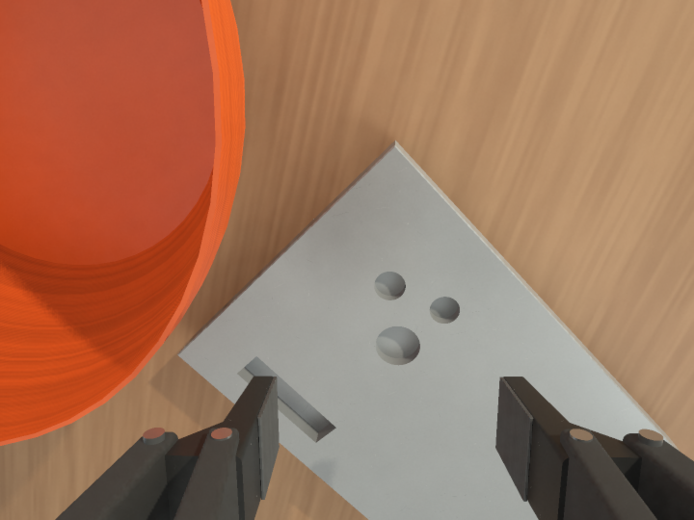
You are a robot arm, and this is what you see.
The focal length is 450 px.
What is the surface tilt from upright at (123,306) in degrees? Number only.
24
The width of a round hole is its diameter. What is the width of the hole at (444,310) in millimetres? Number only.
12
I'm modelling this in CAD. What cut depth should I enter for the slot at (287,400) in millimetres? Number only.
7
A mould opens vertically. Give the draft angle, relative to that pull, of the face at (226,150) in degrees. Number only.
4
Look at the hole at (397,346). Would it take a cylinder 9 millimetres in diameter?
Yes.
